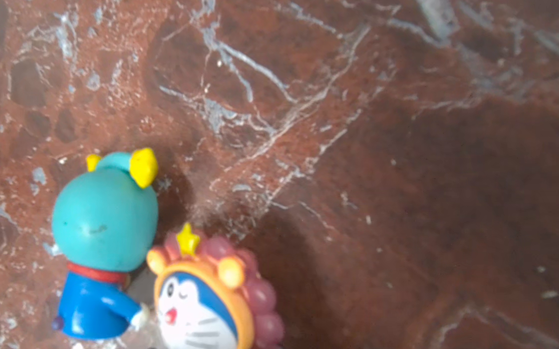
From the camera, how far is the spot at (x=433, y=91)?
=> Measured from the camera, the spot at (x=433, y=91) is 10.2 centimeters away.
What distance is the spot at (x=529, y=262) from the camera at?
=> The spot at (x=529, y=262) appears at a camera distance of 9.9 centimeters.
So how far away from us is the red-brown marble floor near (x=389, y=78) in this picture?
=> The distance from the camera to the red-brown marble floor near (x=389, y=78) comes out to 10.2 centimeters.
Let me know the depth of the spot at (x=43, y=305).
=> From the look of it, the spot at (x=43, y=305) is 10.3 centimeters from the camera.
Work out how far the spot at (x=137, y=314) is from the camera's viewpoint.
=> The camera is separated from the spot at (x=137, y=314) by 8.6 centimeters.
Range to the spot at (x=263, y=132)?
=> From the lens, the spot at (x=263, y=132) is about 10.3 centimeters away.
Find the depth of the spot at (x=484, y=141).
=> From the lens, the spot at (x=484, y=141) is about 10.1 centimeters away.
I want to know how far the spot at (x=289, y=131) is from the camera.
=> From where the picture was taken, the spot at (x=289, y=131) is about 10.3 centimeters away.
